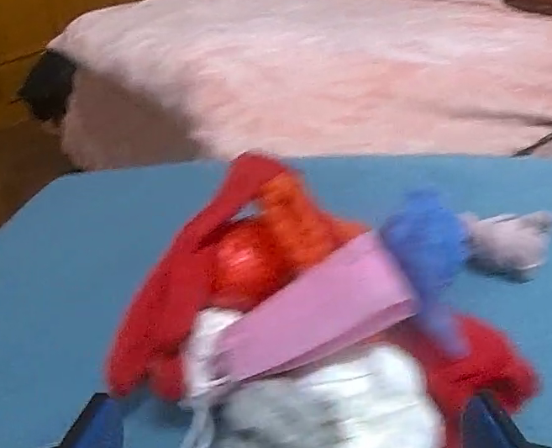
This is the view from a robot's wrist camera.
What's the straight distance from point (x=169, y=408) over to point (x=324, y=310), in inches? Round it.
4 inches

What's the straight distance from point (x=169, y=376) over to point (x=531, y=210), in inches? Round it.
12 inches

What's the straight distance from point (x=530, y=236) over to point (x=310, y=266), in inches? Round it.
7 inches

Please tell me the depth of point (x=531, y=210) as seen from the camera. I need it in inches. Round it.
15 inches

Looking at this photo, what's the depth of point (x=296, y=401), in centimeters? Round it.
18 centimeters

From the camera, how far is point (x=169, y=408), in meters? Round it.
0.25 meters

